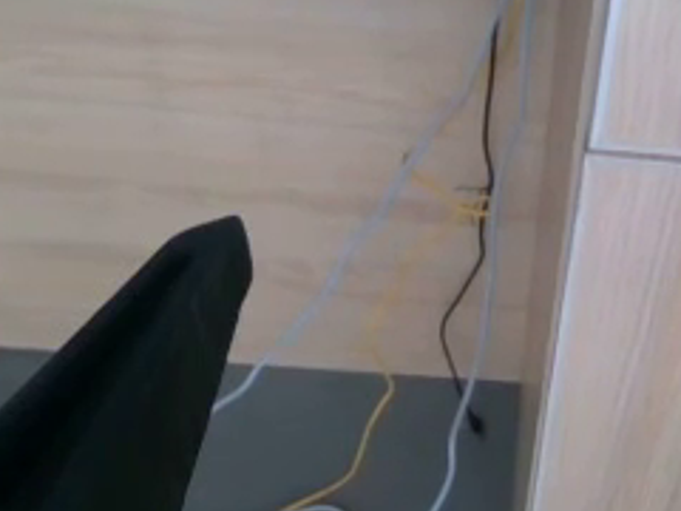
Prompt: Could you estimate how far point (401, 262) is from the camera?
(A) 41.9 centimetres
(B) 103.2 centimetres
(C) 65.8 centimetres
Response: B

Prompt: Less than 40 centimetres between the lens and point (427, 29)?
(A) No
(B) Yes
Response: A

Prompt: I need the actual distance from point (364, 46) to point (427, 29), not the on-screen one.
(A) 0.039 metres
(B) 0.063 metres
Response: B

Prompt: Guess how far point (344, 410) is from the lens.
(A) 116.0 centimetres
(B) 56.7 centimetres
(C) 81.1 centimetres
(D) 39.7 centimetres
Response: A

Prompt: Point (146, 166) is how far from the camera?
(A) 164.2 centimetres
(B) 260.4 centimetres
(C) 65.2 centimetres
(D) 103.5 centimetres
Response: D

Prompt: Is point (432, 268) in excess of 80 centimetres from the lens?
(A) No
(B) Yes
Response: B

